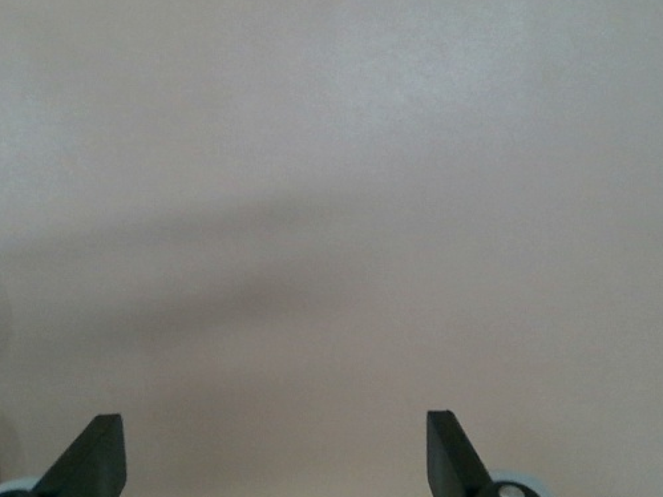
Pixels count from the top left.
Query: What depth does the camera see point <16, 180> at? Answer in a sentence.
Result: Point <16, 180> has a depth from the camera of 57.0cm.
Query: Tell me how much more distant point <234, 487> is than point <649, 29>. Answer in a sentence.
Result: The difference in camera distance, point <234, 487> minus point <649, 29>, is 11.9cm.
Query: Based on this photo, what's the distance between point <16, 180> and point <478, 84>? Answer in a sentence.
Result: distance from point <16, 180> to point <478, 84> is roughly 52.7cm
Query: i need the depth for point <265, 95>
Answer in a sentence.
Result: The camera is separated from point <265, 95> by 54.9cm.
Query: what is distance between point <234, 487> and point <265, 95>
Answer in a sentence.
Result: The Euclidean distance from point <234, 487> to point <265, 95> measures 48.2cm.
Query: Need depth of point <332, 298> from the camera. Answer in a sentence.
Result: Seen from the camera, point <332, 298> lies at a depth of 59.8cm.
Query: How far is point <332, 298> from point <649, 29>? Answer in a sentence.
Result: Measured in 3D, the distance from point <332, 298> to point <649, 29> is 43.8cm.
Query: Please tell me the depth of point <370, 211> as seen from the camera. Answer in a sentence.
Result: The distance between the lens and point <370, 211> is 57.6cm.
